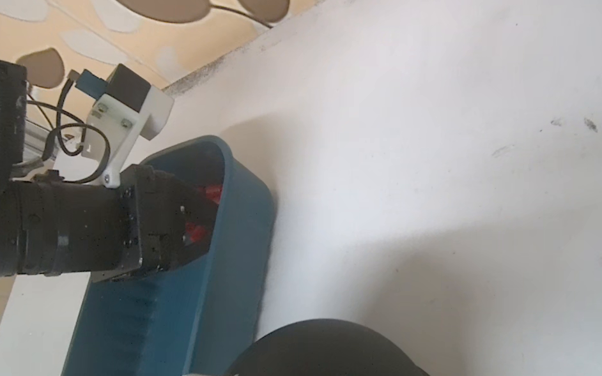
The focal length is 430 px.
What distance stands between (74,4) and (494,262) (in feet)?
1.766

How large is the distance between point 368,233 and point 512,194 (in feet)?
0.340

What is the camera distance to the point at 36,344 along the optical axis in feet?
1.931

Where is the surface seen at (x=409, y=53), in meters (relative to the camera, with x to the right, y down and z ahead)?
(0.093, -0.103, 0.362)

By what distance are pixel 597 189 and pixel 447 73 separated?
14.2cm

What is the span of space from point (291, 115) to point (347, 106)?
69mm

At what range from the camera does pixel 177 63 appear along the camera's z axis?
603 millimetres

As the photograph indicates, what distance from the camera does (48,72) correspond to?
0.675 metres

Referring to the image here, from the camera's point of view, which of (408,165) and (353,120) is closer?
(408,165)

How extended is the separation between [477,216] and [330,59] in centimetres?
22.5

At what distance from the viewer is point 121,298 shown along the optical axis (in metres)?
0.418

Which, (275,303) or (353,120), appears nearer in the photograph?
(275,303)

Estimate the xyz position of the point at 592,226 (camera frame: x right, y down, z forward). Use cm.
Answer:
(15.9, 1.9, 21.6)

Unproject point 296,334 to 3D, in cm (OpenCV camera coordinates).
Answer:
(-0.1, 6.3, 19.2)

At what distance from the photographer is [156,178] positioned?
1.148 feet

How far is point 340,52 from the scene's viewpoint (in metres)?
0.423

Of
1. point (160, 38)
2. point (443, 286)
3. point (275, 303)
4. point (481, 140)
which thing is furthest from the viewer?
point (160, 38)

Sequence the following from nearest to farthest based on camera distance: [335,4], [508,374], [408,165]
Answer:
[508,374]
[408,165]
[335,4]

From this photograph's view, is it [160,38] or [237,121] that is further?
[160,38]

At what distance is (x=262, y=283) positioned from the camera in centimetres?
36.3

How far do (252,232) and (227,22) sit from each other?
0.274 meters

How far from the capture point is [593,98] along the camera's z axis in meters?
0.245

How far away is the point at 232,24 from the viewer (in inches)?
20.87
